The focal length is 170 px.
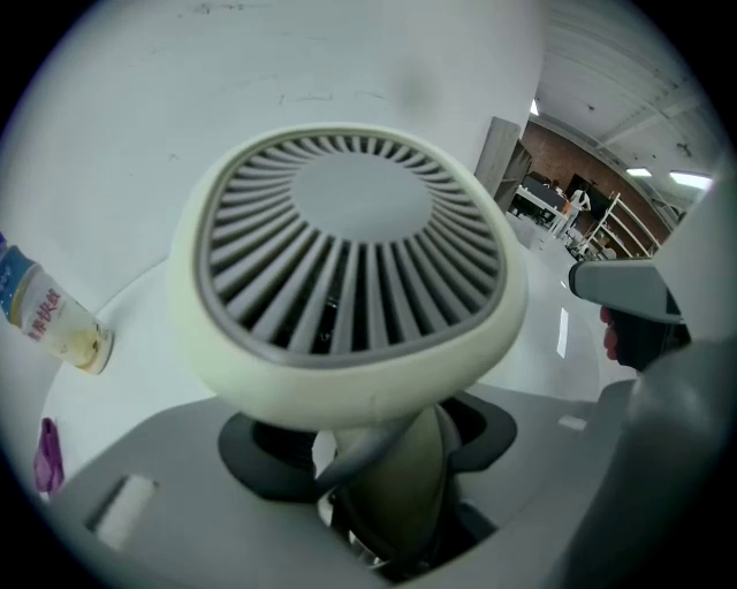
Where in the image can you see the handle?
(396, 506)

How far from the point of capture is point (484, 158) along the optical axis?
0.622m

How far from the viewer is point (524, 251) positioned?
26.2 centimetres

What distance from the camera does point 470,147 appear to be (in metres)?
0.534

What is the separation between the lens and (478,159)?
640 mm
